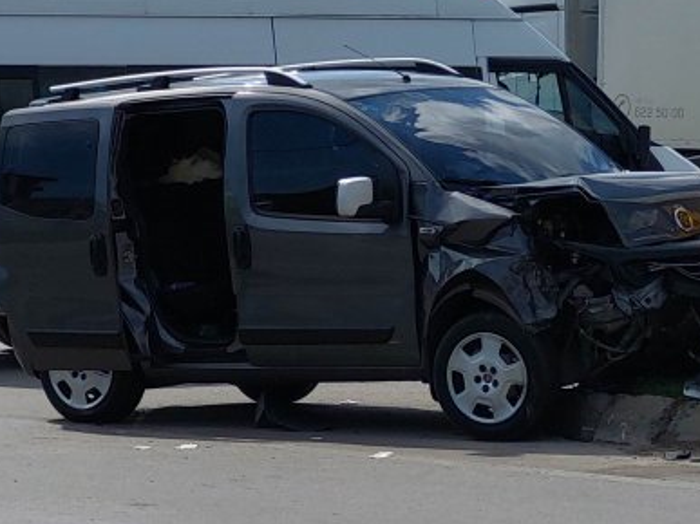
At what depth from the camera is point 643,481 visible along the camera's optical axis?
936 centimetres

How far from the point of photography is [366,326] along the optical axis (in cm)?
1100

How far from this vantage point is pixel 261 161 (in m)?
11.4

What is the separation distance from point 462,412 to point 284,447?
915 mm

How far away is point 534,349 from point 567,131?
5.84 ft

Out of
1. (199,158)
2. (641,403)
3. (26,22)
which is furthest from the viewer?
(26,22)

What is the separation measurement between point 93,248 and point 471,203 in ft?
8.09

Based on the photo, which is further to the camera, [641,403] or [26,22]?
[26,22]

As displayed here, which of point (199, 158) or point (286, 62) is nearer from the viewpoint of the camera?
point (199, 158)

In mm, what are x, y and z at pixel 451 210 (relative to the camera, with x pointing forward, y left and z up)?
(10622, -494, 252)

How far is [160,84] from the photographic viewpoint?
1227 cm

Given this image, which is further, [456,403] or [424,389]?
[424,389]

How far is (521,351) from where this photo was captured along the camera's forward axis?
412 inches

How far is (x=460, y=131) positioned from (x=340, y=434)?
170cm

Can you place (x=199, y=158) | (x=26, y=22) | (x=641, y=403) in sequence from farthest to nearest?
(x=26, y=22)
(x=199, y=158)
(x=641, y=403)

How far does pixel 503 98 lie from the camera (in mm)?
11876

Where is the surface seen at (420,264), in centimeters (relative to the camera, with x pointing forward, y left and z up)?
(1076, -35, -1)

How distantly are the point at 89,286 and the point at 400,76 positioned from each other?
6.77 feet

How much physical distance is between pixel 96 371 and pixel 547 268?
2.95m

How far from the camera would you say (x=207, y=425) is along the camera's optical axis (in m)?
12.2

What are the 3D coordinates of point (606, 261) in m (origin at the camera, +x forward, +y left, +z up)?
(10.45, -1.24, 0.00)

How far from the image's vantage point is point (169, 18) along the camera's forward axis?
16432 millimetres

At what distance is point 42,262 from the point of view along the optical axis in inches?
485
